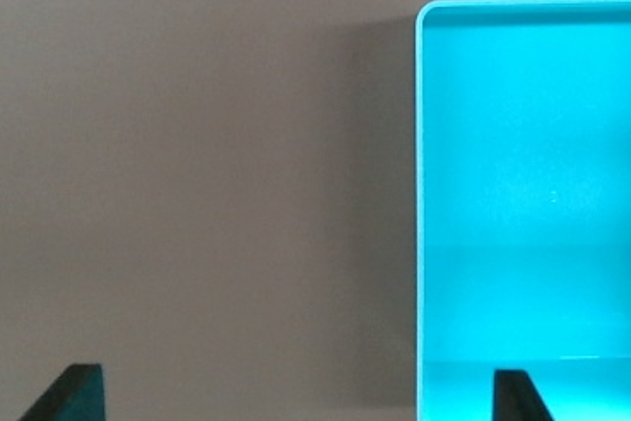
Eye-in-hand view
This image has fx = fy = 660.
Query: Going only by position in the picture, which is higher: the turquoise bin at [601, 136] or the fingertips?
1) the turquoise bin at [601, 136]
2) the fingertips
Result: 1) the turquoise bin at [601, 136]
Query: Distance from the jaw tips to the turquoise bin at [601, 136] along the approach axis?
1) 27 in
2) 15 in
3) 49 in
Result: 2) 15 in
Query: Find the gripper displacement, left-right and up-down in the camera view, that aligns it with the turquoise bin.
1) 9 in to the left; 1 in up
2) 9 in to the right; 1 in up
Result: 2) 9 in to the right; 1 in up
